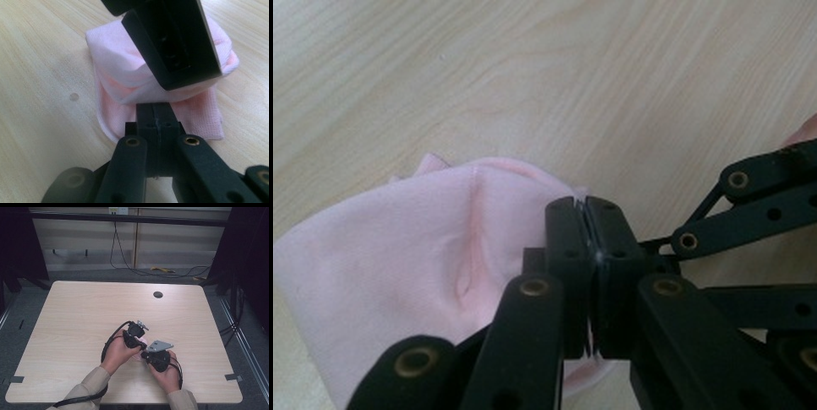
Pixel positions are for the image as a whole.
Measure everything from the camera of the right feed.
**Nearer to camera: the table at (439, 84), or the pink cloth at (404, 273)? Format: JSON**
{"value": "pink cloth"}

**What distance is there between the pink cloth at (404, 273) and the table at (439, 84), in millimetres? Roughly is fine. Format: JSON**
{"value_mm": 87}

**If I'm looking through this camera, how far away is pixel (381, 103), in millimetres? Roughly is fine. Format: JSON**
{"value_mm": 156}

**I'm trying to figure out if pixel (384, 322) or pixel (465, 118) is closer to the camera. Which? Format: JSON**
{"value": "pixel (384, 322)"}

